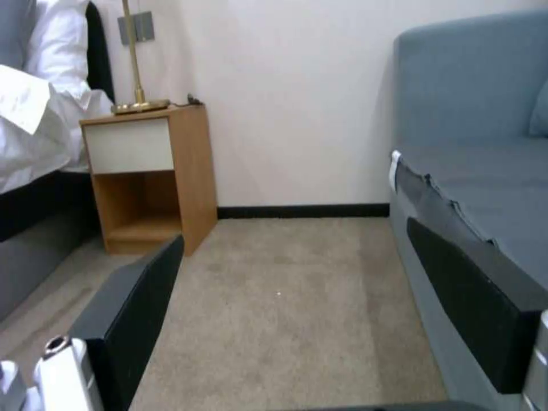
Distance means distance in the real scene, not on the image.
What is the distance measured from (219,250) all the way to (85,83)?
0.81m

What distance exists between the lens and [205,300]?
882 millimetres

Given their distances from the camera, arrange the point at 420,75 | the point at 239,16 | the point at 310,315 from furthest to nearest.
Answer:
1. the point at 239,16
2. the point at 420,75
3. the point at 310,315

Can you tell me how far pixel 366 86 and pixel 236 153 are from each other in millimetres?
612

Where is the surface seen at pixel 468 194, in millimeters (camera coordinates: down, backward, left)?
(-9, -480, -336)

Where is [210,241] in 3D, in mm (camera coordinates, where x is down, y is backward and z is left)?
(127, -1225, 273)

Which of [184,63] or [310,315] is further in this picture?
[184,63]

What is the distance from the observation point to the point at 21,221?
932 millimetres

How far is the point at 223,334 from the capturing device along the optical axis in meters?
0.76

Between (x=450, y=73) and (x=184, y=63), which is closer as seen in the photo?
(x=450, y=73)

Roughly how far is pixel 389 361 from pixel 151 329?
0.66 meters

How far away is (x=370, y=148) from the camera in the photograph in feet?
3.95

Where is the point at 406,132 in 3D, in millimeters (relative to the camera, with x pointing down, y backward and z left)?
(-188, -1002, -474)

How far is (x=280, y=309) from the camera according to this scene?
2.671 feet

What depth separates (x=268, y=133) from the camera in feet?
4.19

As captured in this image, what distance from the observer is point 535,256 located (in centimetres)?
31.5

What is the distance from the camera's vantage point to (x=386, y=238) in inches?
42.90

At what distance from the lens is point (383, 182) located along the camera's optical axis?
1.23 meters

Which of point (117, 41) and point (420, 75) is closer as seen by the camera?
point (420, 75)

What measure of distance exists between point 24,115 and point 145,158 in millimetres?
349

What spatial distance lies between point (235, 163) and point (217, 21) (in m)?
0.47

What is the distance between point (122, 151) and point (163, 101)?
22.3 centimetres

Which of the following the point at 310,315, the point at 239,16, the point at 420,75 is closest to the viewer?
the point at 310,315
